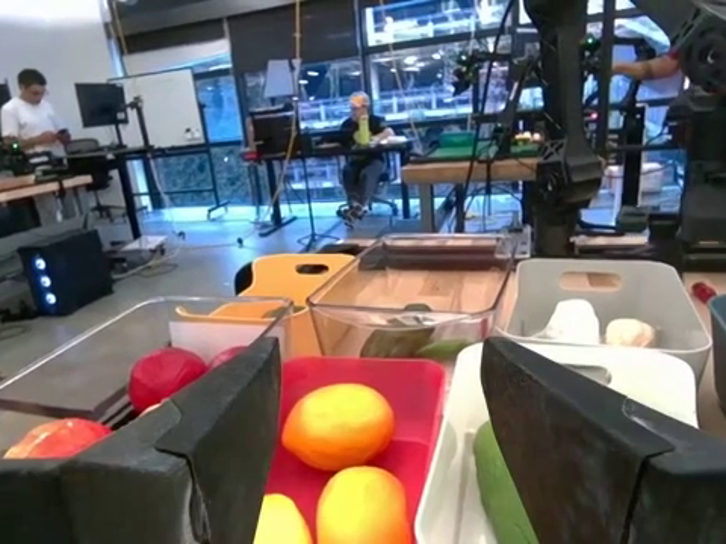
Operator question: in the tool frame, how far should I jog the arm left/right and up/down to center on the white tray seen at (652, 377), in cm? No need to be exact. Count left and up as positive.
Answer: (-19, -11)
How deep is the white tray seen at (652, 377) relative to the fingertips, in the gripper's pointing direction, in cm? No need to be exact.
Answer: 17
